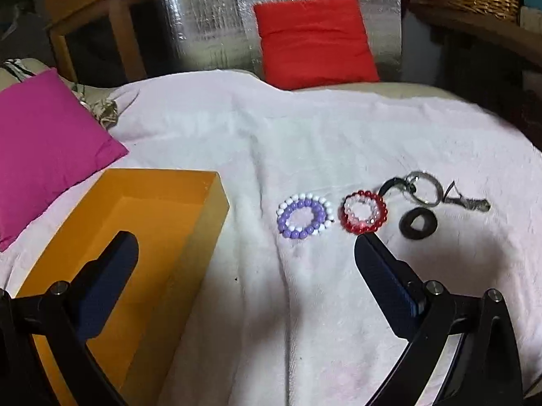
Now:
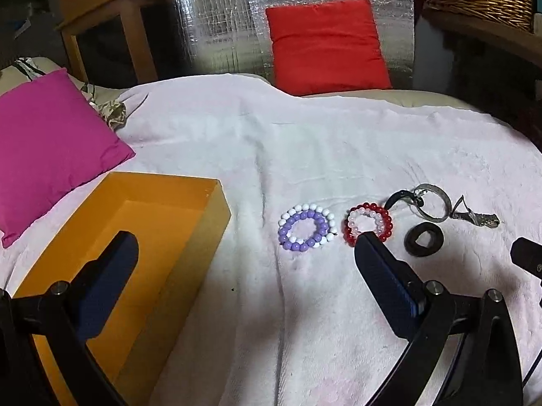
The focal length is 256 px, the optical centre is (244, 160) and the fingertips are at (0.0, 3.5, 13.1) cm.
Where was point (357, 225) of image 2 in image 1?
[354, 212]
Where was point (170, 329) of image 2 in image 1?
[172, 328]
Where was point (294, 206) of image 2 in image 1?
[291, 195]
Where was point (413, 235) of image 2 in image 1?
[408, 220]
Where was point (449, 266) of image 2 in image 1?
[444, 248]
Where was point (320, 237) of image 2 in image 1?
[318, 224]
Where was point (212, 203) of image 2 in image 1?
[211, 196]
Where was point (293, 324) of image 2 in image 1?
[298, 310]
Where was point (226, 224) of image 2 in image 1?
[225, 216]
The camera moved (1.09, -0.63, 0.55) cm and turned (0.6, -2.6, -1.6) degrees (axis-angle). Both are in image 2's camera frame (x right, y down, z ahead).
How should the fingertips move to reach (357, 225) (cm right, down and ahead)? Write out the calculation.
In image 1: (354, 212)
Lens distortion: too large to triangulate
Depth ≈ 27.2 cm
Right of the camera ≈ 13.3 cm
Down from the camera ≈ 7.6 cm
Offset = (right, down, depth) − fingertips = (13.3, 7.6, 27.2) − (0.0, 3.5, 13.1) = (13.3, 4.1, 14.1) cm
Is that point where the fingertips would close? no
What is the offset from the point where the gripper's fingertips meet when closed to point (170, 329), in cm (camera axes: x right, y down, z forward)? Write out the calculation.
In image 1: (172, 328)
Lens distortion: too large to triangulate
Depth ≈ 19.4 cm
Right of the camera ≈ -6.9 cm
Down from the camera ≈ 15.9 cm
Offset = (right, down, depth) − fingertips = (-6.9, 15.9, 19.4) − (0.0, 3.5, 13.1) = (-6.9, 12.4, 6.3) cm
Is that point where the fingertips would close? no
